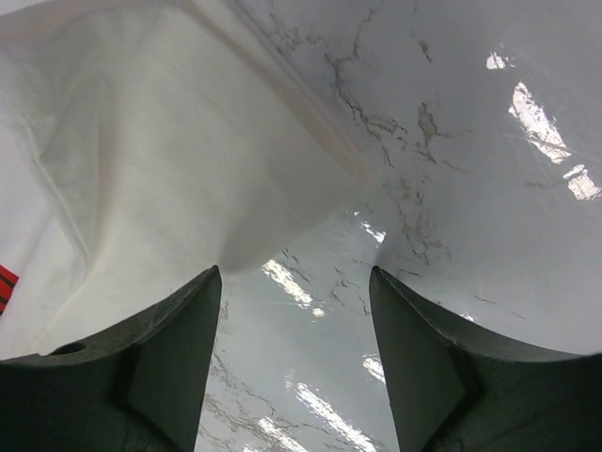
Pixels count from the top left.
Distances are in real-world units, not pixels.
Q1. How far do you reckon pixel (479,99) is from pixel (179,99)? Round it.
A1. Straight line: 0.10 meters.

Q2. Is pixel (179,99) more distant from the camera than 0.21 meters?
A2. No

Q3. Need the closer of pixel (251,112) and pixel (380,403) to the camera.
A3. Pixel (251,112).

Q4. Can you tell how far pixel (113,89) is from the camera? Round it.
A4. Roughly 0.14 meters.

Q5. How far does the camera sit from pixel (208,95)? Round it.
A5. Roughly 0.13 meters.

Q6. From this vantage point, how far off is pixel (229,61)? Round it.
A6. 0.12 meters or so.

